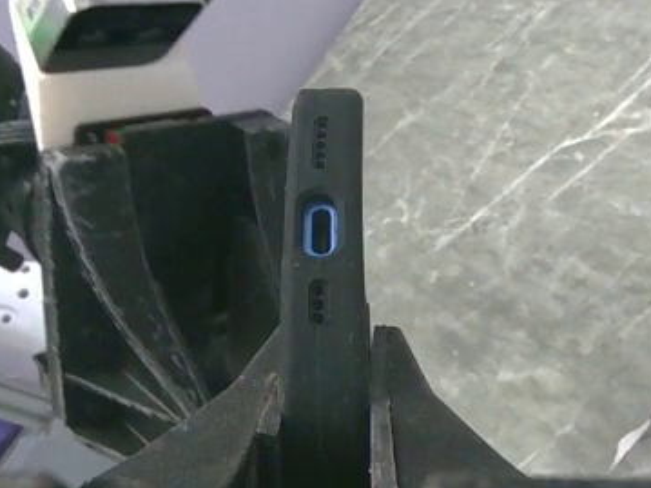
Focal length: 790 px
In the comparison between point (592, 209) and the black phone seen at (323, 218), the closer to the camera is the black phone seen at (323, 218).
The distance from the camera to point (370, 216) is 58.7 centimeters.
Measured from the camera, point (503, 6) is 58.0 centimeters away.
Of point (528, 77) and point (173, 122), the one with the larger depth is point (528, 77).
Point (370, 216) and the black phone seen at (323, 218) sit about 46.9 centimeters from each other.
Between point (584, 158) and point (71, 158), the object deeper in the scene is point (584, 158).
